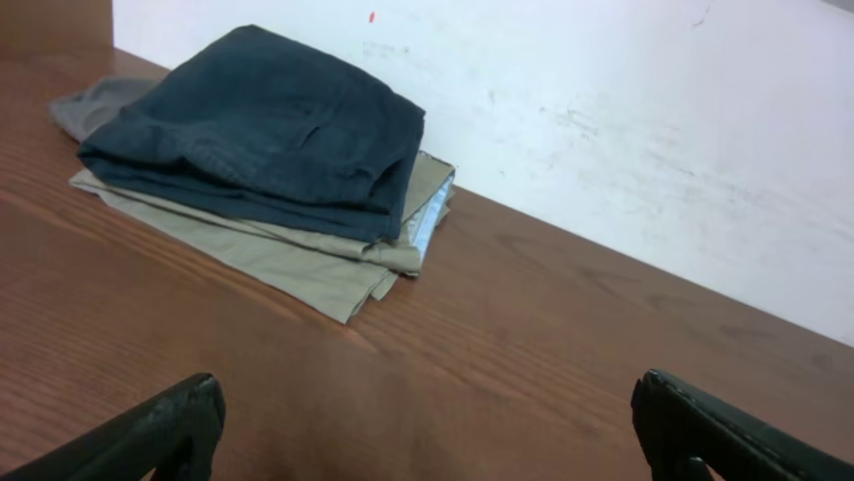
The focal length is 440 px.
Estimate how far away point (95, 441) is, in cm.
6.4
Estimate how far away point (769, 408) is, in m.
0.43
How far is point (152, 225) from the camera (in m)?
0.35
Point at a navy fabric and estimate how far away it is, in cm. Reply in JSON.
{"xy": [271, 138], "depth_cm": 41.0}
